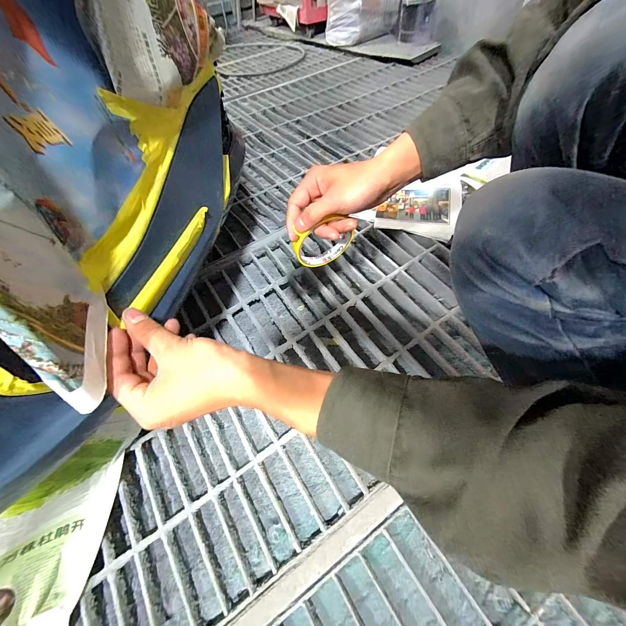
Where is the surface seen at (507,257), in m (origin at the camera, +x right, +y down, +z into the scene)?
(0.142, -0.040, 0.193)

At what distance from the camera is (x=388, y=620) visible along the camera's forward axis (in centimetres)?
33.6

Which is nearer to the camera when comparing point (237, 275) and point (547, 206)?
point (547, 206)

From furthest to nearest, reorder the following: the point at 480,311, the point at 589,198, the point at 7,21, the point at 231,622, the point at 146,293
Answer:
the point at 231,622 → the point at 146,293 → the point at 480,311 → the point at 589,198 → the point at 7,21

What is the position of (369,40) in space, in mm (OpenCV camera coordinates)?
(286, -1370, 1331)

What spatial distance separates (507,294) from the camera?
0.664ft

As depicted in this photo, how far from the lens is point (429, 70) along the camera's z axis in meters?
1.172

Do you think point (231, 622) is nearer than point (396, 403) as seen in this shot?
No

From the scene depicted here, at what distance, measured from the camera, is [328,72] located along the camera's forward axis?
1.261 metres

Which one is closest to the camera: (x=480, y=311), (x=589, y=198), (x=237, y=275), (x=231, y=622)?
(x=589, y=198)

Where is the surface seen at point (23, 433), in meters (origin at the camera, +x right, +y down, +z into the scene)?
(-0.214, 0.089, 0.196)

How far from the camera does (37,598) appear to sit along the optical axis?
13.24 inches

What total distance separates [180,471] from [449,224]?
718 mm

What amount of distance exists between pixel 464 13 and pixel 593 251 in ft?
5.437

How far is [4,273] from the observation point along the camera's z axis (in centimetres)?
13.7

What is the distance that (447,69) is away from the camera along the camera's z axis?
1.148 meters

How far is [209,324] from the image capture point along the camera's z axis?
536mm

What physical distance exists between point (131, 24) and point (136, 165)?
0.104m

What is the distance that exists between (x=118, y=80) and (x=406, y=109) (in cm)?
111.6

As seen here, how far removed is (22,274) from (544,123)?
38.2cm

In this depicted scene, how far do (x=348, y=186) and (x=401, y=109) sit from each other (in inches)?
39.68

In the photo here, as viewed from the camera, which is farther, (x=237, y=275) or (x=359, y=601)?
(x=237, y=275)

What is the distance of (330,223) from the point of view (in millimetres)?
327
